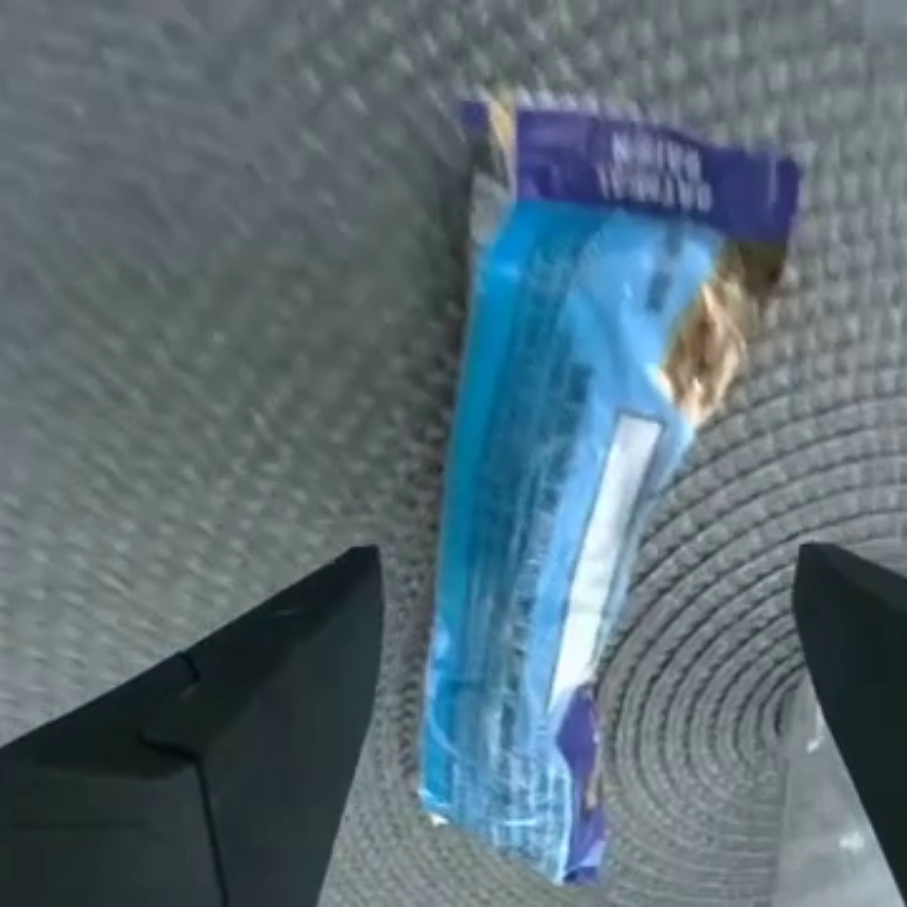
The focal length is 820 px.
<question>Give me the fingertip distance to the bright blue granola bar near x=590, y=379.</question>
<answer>28 mm</answer>
